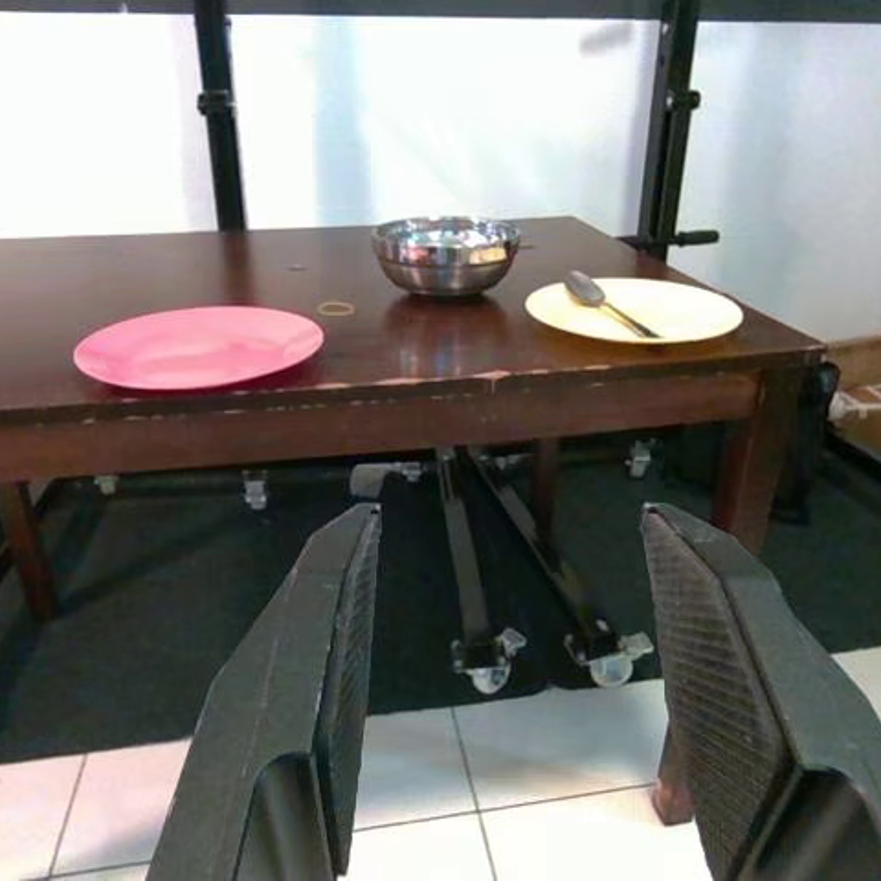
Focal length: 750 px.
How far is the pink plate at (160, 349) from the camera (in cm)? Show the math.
Physical span ≈ 19.6 cm
Edges: (74, 353), (321, 342)
Apparent span = √((321 - 74)² + (353 - 342)²) = 247 px
Depth = focal length × physical span / apparent span = 750 × 19.6 / 247 = 59.5 cm
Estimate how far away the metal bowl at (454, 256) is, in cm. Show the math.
Physical span ≈ 13.8 cm
Edges: (379, 256), (512, 256)
Apparent span = 512 - 379 = 133 px
Depth = focal length × physical span / apparent span = 750 × 13.8 / 133 = 77.8 cm
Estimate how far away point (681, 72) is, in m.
1.40
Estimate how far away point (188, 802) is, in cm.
6.4
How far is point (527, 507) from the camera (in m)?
1.35
